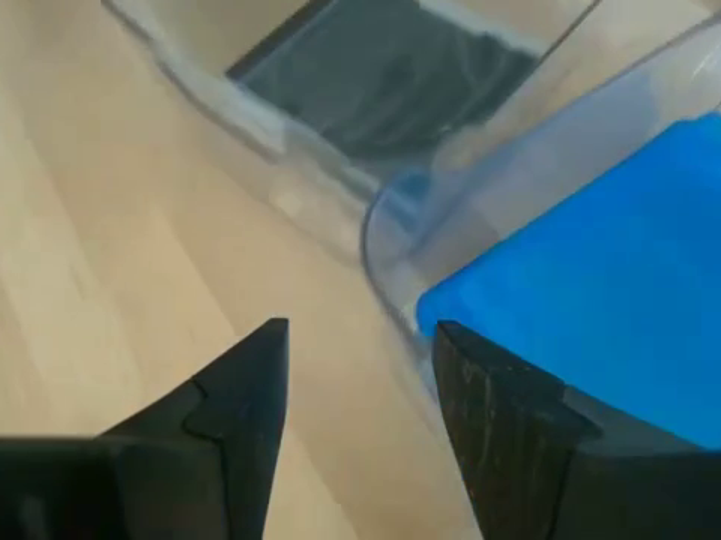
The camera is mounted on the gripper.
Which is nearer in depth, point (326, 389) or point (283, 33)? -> Pretty sure it's point (326, 389).
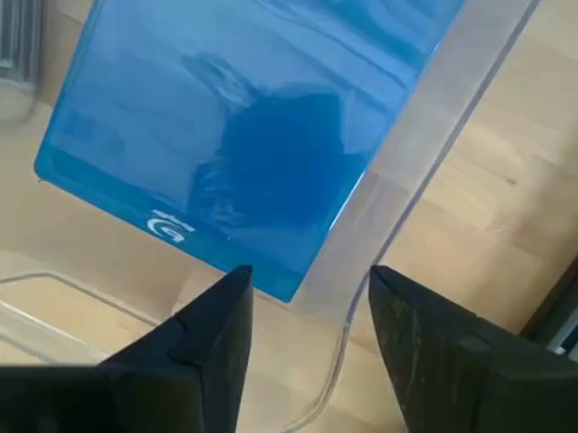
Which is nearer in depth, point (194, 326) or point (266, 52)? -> Pretty sure it's point (194, 326).
